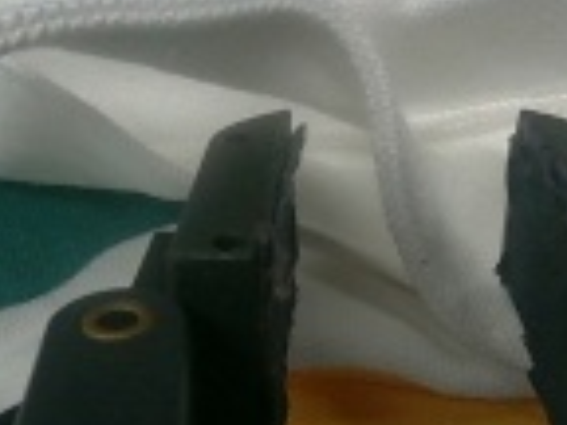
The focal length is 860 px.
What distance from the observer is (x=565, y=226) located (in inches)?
3.12

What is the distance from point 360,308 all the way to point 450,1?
4.0cm

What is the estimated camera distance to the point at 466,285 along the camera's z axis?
3.88 inches

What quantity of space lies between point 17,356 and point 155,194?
2.5 cm

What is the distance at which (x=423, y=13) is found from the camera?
0.099 meters

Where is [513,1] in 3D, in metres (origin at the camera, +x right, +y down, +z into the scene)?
(0.027, -0.025, 0.099)

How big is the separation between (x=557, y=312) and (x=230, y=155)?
0.035m

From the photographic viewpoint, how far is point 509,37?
95 mm

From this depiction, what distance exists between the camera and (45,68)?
0.380ft

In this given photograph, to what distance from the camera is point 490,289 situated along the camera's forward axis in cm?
9.8

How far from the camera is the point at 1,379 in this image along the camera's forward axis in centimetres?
10.4

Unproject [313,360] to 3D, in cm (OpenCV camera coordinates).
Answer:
(0.4, 1.9, 11.3)

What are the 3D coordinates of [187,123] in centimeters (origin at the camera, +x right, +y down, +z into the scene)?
(-1.1, -1.1, 10.2)

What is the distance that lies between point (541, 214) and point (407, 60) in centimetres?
2.6

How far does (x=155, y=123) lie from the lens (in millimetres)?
103

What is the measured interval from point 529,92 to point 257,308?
0.048 metres

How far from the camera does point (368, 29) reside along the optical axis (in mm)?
99

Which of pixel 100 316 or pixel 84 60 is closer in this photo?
pixel 100 316
